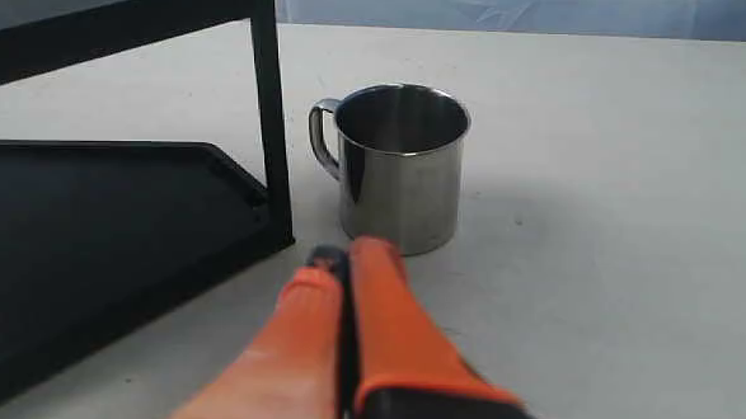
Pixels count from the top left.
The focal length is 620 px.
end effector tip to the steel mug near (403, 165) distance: 23.8 centimeters
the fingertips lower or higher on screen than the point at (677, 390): higher
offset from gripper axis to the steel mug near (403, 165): 3.2 centimeters to the right, then 7.4 centimeters down
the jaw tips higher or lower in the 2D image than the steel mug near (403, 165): lower
